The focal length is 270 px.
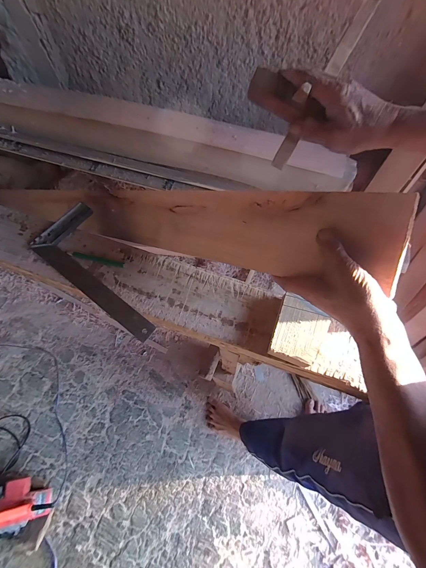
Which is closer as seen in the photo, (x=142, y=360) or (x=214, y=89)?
(x=214, y=89)

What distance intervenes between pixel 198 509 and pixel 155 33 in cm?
153.0

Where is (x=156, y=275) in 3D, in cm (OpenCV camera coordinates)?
(-12.1, -1.8, 57.5)

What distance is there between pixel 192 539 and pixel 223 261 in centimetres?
103.4

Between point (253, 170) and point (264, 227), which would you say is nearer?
point (264, 227)

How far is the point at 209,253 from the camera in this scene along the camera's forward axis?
0.467m

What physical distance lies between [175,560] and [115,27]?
1676 millimetres

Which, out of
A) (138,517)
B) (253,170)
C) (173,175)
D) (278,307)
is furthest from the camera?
(138,517)

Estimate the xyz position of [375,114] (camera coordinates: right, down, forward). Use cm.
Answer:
(19.1, -19.9, 32.0)

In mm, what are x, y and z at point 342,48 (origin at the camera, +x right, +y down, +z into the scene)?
(170, -309, 358)

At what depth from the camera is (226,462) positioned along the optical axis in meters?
1.024

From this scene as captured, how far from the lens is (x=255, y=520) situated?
943mm

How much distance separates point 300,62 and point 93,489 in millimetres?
1526

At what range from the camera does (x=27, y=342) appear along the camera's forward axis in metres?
1.205

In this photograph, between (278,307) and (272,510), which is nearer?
(278,307)

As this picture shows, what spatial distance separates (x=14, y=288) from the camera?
1279mm

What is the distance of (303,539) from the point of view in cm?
91.7

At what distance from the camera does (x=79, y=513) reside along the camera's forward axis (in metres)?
0.941

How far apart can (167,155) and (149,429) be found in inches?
40.03

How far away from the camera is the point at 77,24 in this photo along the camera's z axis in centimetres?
79.1

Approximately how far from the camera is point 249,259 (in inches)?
16.42

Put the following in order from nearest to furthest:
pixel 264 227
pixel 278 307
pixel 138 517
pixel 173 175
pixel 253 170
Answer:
pixel 264 227
pixel 278 307
pixel 253 170
pixel 173 175
pixel 138 517

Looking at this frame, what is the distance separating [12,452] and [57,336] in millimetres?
460
